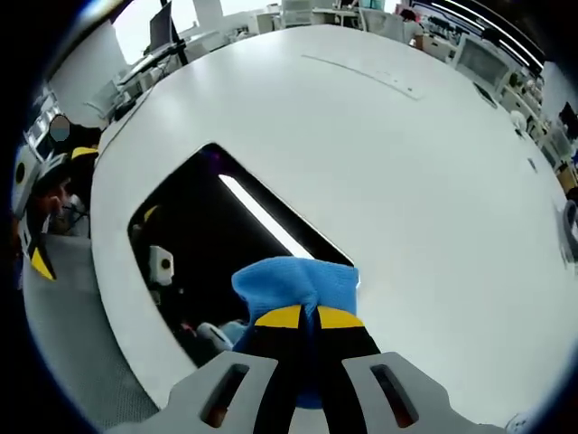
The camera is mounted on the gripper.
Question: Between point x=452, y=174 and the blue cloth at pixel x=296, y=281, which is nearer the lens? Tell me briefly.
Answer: The blue cloth at pixel x=296, y=281, it seems.

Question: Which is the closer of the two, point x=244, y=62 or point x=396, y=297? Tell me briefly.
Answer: Point x=396, y=297 sits closer.

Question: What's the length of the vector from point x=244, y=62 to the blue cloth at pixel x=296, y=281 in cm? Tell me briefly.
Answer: The distance is about 50.6cm.

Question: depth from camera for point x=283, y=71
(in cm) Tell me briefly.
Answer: I'd say 29.2cm.

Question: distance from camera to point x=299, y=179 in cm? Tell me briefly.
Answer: Maybe 18.2cm.

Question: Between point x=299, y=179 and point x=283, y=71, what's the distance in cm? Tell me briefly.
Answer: roughly 27.8cm

